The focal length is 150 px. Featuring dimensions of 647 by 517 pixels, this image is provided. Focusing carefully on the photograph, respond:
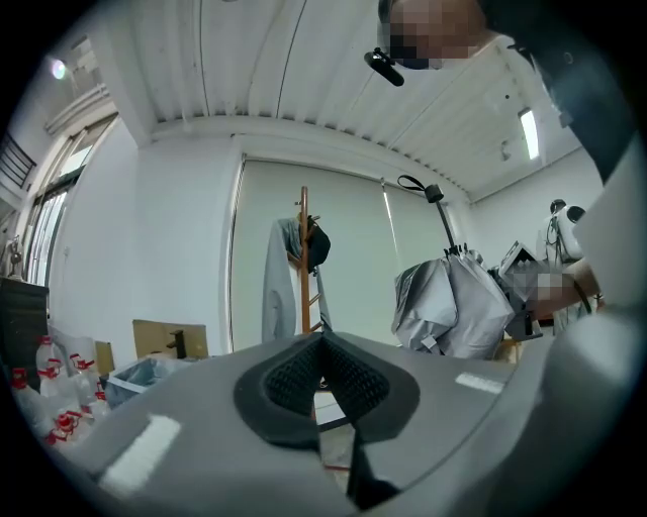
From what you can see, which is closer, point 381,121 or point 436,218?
point 381,121

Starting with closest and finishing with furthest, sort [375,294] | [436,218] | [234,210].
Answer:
[234,210]
[375,294]
[436,218]

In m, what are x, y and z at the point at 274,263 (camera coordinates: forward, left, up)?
(0.414, 0.135, -0.016)

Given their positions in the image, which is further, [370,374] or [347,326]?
[347,326]

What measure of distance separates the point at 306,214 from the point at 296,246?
0.599 feet

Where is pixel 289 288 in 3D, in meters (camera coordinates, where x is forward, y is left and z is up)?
(0.408, 0.091, -0.085)

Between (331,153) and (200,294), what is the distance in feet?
5.944

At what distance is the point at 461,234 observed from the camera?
2.422 metres

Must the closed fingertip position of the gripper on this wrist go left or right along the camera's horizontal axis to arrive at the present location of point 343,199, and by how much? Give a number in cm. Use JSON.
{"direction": "right", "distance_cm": 21.5}

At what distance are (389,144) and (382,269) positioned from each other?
168.4 cm

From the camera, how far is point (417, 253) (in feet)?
6.107

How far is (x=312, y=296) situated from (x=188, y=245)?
2.963 feet

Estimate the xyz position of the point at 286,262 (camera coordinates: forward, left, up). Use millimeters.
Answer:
(430, 104, -14)

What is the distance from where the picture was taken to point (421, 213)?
84.29 inches

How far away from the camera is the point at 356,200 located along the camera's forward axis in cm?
168.9

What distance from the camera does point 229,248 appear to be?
41.79 inches

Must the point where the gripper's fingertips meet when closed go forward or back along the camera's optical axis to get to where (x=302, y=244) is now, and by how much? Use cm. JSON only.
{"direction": "forward", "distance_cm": 52.5}

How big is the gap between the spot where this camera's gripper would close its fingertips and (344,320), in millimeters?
1311

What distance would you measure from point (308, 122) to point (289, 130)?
273 mm

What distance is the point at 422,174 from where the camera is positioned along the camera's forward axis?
2061mm

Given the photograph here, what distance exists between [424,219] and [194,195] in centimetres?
284.7

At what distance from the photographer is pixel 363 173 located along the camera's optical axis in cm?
178.9

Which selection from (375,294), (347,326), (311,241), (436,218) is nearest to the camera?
(311,241)

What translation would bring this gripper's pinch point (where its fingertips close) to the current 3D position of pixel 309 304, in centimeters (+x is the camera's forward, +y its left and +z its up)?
(49.1, 6.1, -13.8)

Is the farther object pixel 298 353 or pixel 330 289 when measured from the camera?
pixel 330 289

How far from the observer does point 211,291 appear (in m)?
0.818

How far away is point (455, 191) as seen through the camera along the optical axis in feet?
8.258
